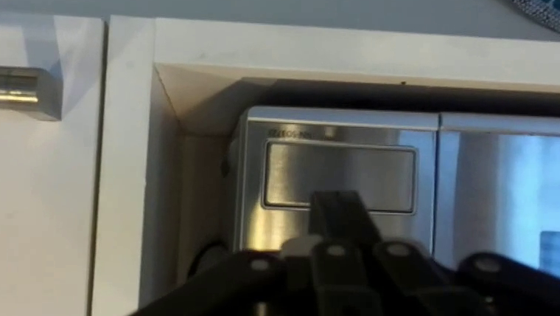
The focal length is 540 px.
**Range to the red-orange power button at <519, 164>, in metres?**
not in the image

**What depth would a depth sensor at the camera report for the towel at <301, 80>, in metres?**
not in this picture

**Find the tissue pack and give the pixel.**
no tissue pack visible

